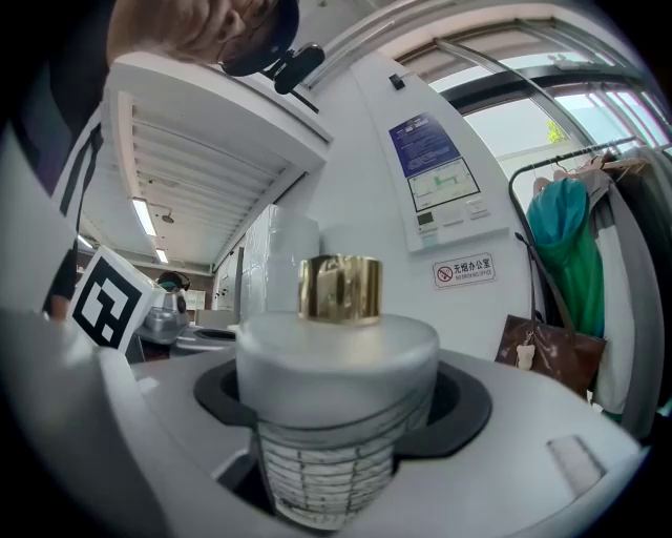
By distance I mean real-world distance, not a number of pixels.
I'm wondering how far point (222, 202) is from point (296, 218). 182.9 cm
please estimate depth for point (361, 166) 96.5 cm
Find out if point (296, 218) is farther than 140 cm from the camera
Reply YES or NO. NO
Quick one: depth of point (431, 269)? 62.2 cm
